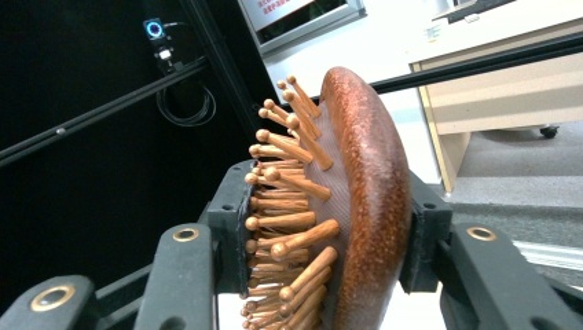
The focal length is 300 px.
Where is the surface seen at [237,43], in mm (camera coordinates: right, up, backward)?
(-238, 542, -1327)

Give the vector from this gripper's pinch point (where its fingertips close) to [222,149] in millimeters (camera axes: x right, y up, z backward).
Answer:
(-363, 88, -1436)

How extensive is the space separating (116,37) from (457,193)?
5.413ft

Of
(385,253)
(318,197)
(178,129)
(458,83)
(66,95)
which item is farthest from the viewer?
(178,129)

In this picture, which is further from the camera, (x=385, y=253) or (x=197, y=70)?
(x=197, y=70)

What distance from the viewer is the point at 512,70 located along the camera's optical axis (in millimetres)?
1054

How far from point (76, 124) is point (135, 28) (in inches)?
18.61

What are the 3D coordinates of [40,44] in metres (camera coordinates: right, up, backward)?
(-0.845, 0.406, -1.003)

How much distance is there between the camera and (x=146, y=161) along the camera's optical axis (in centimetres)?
128.3

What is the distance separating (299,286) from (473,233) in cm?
4.5

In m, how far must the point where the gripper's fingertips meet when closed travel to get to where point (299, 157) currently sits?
0.02

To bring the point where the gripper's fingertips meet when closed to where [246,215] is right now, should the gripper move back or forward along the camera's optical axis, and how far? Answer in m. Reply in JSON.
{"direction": "back", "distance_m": 0.030}

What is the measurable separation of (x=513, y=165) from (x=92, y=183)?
1.86 m

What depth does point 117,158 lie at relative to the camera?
46.95 inches

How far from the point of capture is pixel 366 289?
0.07 meters

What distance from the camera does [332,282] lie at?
3.16 inches

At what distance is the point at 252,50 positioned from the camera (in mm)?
1315

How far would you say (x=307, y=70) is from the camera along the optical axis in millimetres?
1491

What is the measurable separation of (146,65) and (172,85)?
0.461 ft

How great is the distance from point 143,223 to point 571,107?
1681 mm

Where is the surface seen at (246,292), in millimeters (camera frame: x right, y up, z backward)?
(-12, -35, -82)

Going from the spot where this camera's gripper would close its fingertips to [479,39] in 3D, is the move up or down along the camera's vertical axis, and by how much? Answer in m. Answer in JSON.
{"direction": "up", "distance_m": 0.423}

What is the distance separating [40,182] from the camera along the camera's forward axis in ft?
3.28

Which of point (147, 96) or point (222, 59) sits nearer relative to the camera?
point (147, 96)

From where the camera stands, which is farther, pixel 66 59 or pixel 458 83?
pixel 458 83

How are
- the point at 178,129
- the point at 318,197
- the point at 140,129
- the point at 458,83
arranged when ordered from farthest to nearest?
the point at 178,129 > the point at 140,129 > the point at 458,83 > the point at 318,197

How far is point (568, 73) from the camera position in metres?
0.98
